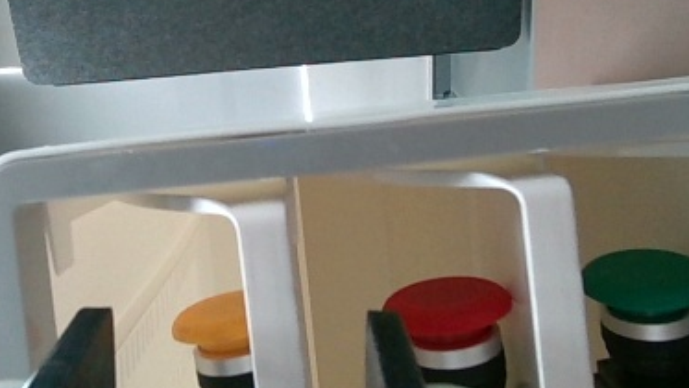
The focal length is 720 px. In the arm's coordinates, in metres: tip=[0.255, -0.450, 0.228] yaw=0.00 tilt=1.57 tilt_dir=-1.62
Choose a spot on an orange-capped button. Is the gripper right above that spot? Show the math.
Orange-capped button: pixel (217, 339)
Going straight down, the gripper lands at: (268, 366)
Error right in the image ~ 0.012 m (measured in the arm's xy plane; from this camera angle, the point appears left of the landing spot)
Error up in the image ~ -0.051 m (measured in the arm's xy plane; from this camera angle, the point appears above the landing spot)
Image right, in the arm's axes = (cos(yaw), sin(yaw)) = (cos(0.00), sin(0.00)) = (1.000, 0.000)
Image up, in the arm's axes = (-sin(yaw), cos(yaw)) = (0.000, 1.000)
Move = error right * image right + error up * image up = 0.012 * (1.000, 0.000) + (-0.051) * (0.000, 1.000) = (0.012, -0.051) m
Goal = tip + move = (0.255, -0.450) + (0.012, -0.051) = (0.267, -0.501) m
Distance to move = sqrt(0.012**2 + (-0.051)**2) = 0.052 m
Lined up (within 0.02 m)? 0.052 >= 0.02, so no
